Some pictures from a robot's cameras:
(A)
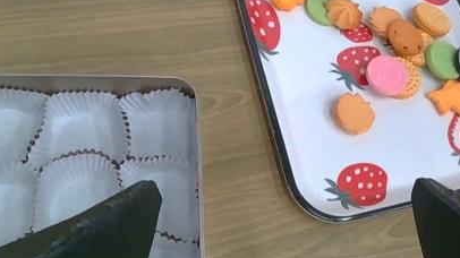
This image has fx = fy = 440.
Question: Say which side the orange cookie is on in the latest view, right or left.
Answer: Right.

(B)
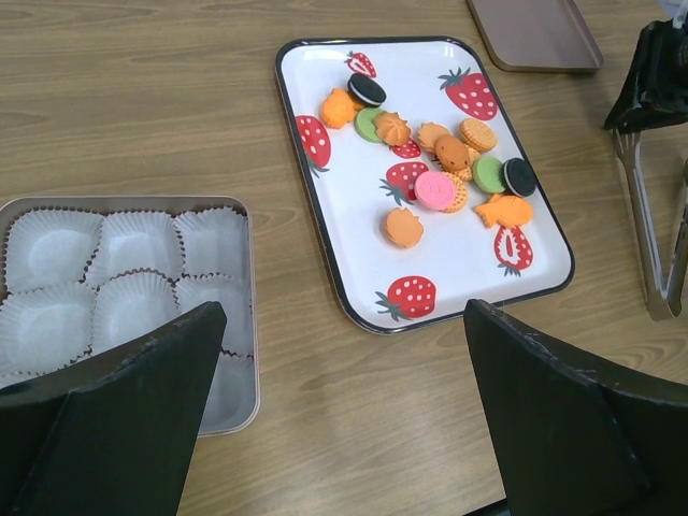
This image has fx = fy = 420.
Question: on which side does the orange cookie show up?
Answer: Right.

